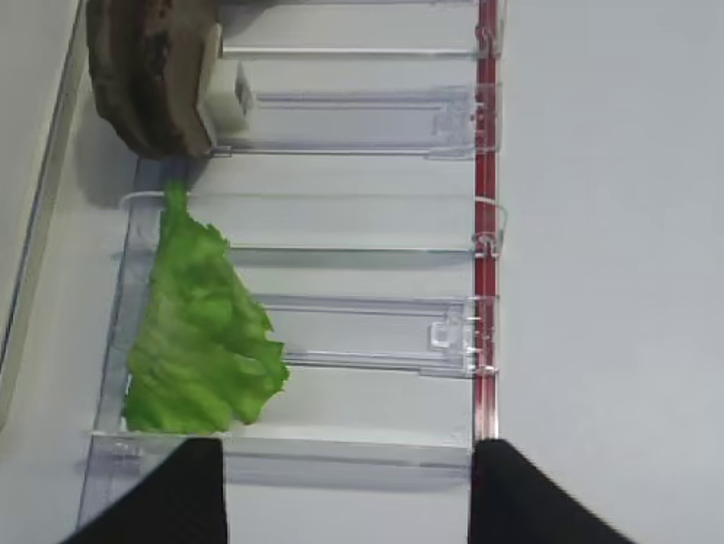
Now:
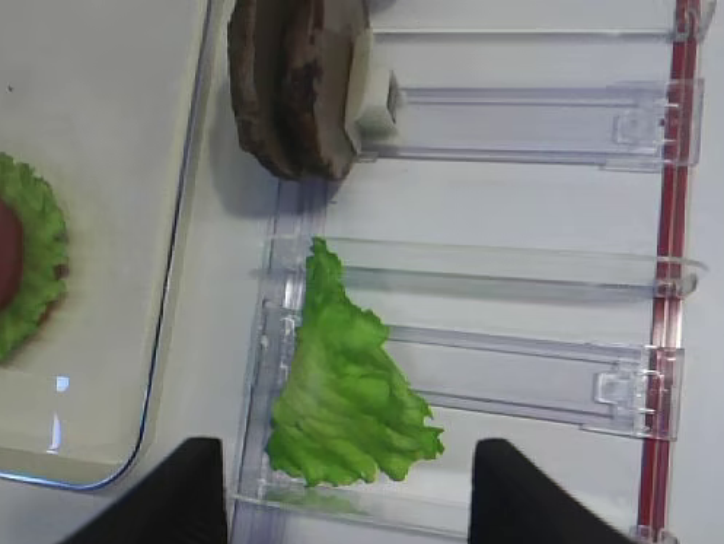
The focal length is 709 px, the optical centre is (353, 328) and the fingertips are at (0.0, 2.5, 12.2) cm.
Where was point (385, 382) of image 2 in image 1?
[228, 300]
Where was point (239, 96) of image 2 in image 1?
[95, 62]
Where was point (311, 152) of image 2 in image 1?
[162, 117]
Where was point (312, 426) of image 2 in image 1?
[165, 369]
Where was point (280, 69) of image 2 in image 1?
[134, 39]
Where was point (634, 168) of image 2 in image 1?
[452, 156]
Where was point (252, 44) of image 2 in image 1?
[108, 17]
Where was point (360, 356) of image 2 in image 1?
[204, 272]
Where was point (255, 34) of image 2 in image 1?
[111, 9]
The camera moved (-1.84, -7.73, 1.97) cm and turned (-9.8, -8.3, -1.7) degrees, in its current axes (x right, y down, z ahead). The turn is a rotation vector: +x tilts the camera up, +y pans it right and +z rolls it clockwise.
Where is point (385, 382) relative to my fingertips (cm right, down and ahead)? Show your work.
Match in image 1: (228, 300)
Lens distortion: small
Without the rotation = (228, 300) rotated by (9.8, 8.3, 1.7) degrees = (333, 175)
Disparity in y = 175 − 382 = -207 px
Pixels from centre = 175 − 328 = -153 px
Depth = (focal length × move down − pixels from centre × move ahead) / disparity = (709 × (-7.73) − (-153) × 1.97) / (-207) = (-5480.57 − (-301.41)) / (-207) = -5179.16 / (-207) = 25.0 cm
Right of the camera = (x − centre x) × depth / focal length = (385 − 353) × 25.0 / 709 = 1.1 cm
Down from the camera = (y − centre y) × depth / focal length = (382 − 328) × 25.0 / 709 = 1.9 cm
From the fingertips = (right, down, depth) − fingertips = (1.1, 1.9, 25.0) − (0.0, 2.5, 12.2) = (1.1, -0.6, 12.8) cm
Would closing now pinch that exact spot? no
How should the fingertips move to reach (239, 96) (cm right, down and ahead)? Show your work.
Match in image 1: (95, 62)
Lens distortion: small
Without the rotation = (95, 62) rotated by (9.8, 8.3, 1.7) degrees = (200, -79)
Disparity in y = -79 − 96 = -175 px
Pixels from centre = -79 − 328 = -407 px
Depth = (focal length × move down − pixels from centre × move ahead) / disparity = (709 × (-7.73) − (-407) × 1.97) / (-175) = (-5480.57 − (-801.79)) / (-175) = -4678.78 / (-175) = 26.7 cm
Right of the camera = (x − centre x) × depth / focal length = (239 − 353) × 26.7 / 709 = -4.3 cm
Down from the camera = (y − centre y) × depth / focal length = (96 − 328) × 26.7 / 709 = -8.7 cm
From the fingertips = (right, down, depth) − fingertips = (-4.3, -8.7, 26.7) − (0.0, 2.5, 12.2) = (-4.3, -11.2, 14.5) cm
Would closing now pinch that exact spot? no
